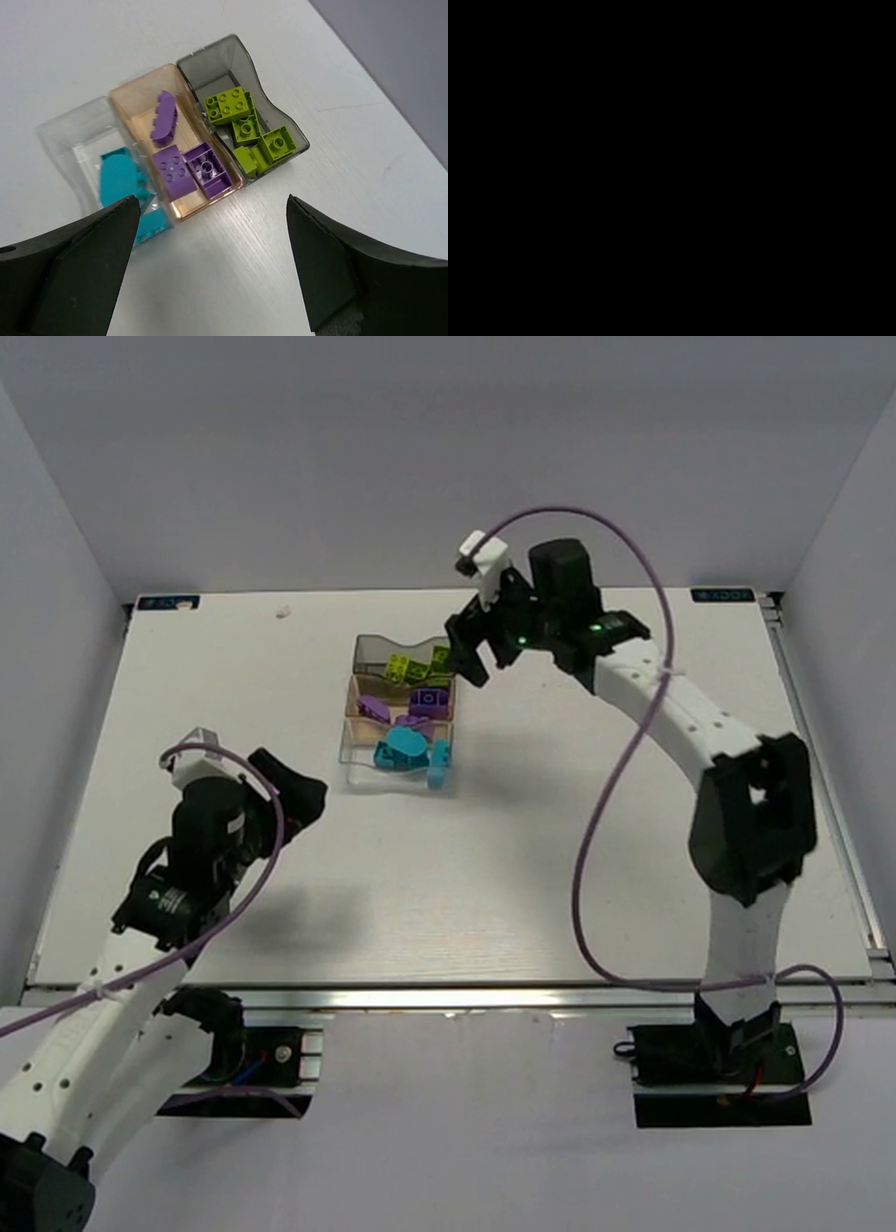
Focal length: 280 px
Q: how much left or right till im lined up with the amber bin at (138, 105)
I need it in cm. Reply in plain English.
A: Seen from the wrist camera, the amber bin at (138, 105) is offset from the fingertips by 10.1 centimetres left.
Q: With respect to the gripper, is the smoky grey bin at (250, 82) located on the left or on the right? Reply in plain English.
A: In this image, the smoky grey bin at (250, 82) sits on the gripper's right.
Q: What's the z-distance of the smoky grey bin at (250, 82) from the camera (cm)? Reply in plain English.
A: From the lens, the smoky grey bin at (250, 82) is about 34.0 centimetres away.
